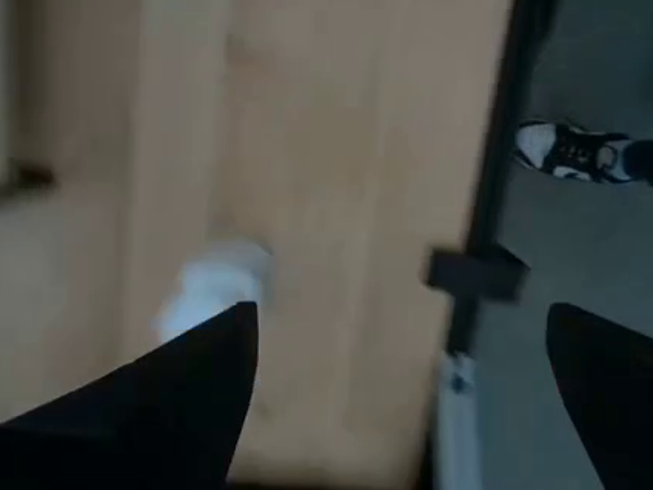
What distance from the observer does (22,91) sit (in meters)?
0.276

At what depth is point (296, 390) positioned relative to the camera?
0.324 m

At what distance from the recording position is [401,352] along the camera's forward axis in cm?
31.8

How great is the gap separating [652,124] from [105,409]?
4.293ft

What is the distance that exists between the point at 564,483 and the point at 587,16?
1222 mm

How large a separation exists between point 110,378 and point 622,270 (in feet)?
4.449

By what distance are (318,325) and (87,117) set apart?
0.578ft

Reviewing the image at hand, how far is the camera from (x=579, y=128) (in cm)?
106.5

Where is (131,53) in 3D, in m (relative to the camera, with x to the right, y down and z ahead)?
(-0.103, -0.102, 0.271)

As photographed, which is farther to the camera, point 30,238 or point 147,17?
point 30,238

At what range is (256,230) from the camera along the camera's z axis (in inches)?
11.68

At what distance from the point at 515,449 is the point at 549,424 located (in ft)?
0.378

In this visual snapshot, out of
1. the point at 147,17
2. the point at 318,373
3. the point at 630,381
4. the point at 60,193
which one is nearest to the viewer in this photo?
the point at 630,381

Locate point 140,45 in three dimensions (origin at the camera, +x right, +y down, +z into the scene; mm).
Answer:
(-98, -106, 270)

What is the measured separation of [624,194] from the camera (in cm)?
113.7

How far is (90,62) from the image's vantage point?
0.894ft

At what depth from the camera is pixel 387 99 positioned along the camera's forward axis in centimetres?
27.8

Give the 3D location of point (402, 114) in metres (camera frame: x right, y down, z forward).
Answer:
(0.044, -0.074, 0.280)

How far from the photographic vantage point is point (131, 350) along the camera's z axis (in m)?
0.315

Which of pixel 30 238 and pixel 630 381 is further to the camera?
pixel 30 238

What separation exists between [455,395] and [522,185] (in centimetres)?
93.7

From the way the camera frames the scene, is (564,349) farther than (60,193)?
No

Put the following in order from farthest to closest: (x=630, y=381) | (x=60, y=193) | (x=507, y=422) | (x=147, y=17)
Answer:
(x=507, y=422) > (x=60, y=193) > (x=147, y=17) > (x=630, y=381)
